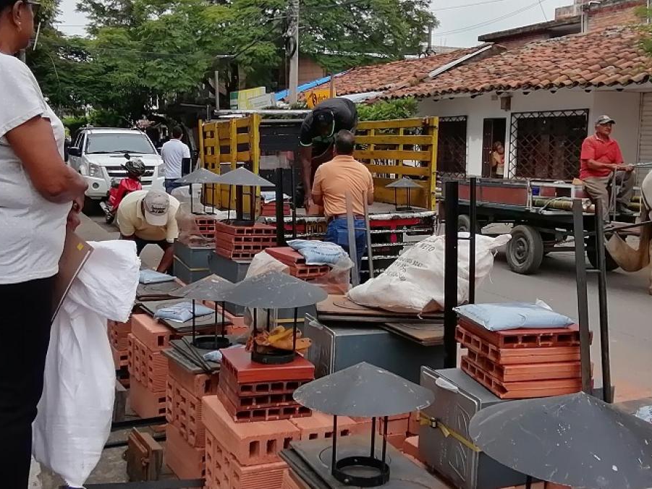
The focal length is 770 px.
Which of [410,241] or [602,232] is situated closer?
[602,232]

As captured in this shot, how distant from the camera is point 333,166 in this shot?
6.83 meters

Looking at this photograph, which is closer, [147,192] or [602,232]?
[602,232]

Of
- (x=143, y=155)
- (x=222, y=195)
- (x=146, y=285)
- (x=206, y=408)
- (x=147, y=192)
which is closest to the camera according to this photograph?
(x=206, y=408)

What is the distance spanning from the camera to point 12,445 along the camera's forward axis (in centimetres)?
248

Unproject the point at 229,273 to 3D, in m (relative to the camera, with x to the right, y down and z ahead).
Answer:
(-0.78, 0.23, 6.19)

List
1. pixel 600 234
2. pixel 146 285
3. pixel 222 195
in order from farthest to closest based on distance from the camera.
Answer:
1. pixel 222 195
2. pixel 146 285
3. pixel 600 234

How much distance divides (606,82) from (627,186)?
10.9 feet

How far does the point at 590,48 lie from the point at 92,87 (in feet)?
64.4

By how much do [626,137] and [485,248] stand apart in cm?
1147

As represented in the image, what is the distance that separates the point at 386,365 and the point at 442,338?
35 cm

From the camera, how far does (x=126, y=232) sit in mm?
7237

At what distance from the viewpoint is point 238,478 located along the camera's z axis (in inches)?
120

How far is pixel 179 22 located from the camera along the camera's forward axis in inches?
1133

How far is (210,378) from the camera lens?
12.2ft

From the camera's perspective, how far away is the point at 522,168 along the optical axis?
15988 millimetres

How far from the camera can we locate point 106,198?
53.9 feet

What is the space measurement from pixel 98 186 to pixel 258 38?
14.1m

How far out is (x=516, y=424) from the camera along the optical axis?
194cm

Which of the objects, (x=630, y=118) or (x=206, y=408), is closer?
(x=206, y=408)

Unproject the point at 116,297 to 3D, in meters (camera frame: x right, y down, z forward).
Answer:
(-0.78, 0.20, 2.90)

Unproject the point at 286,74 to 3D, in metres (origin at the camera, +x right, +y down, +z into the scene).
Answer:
(-1.61, -6.91, 31.10)

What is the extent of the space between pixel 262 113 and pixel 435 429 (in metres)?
7.92
